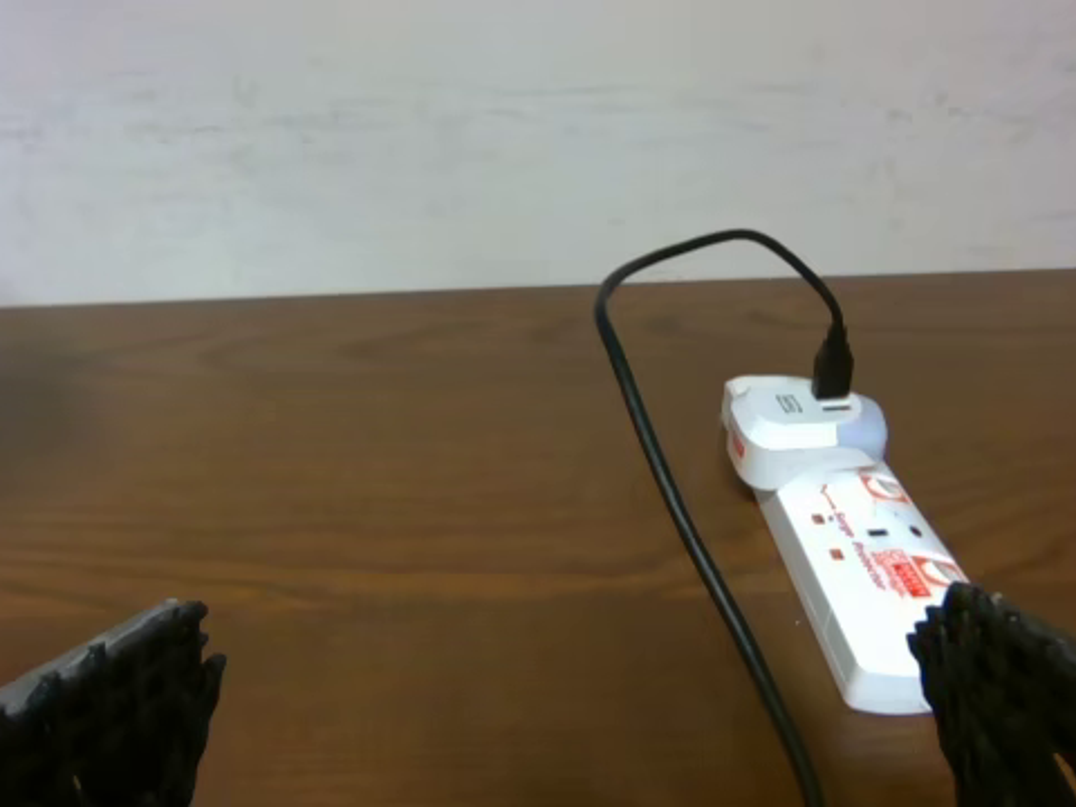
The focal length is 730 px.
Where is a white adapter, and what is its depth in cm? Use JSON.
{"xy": [870, 561], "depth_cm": 30.0}
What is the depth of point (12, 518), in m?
0.383
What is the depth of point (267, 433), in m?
0.442
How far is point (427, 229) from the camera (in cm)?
59.4
